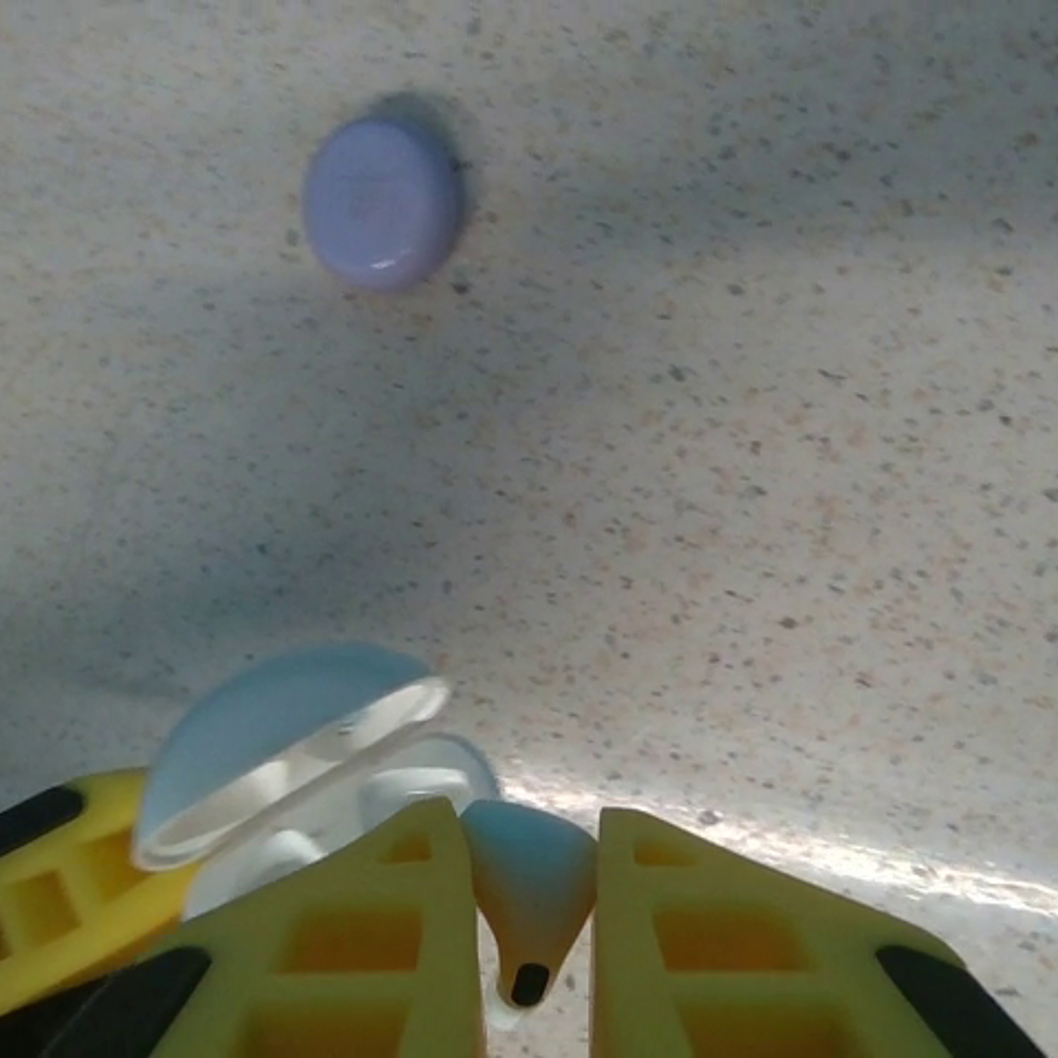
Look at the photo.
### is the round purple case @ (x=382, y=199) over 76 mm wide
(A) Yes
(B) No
B

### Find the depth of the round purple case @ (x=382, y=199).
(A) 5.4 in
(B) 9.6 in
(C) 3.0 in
B

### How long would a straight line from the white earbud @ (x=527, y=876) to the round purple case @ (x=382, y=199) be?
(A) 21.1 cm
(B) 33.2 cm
A

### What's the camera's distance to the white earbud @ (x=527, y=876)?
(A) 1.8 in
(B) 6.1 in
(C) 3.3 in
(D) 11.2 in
C

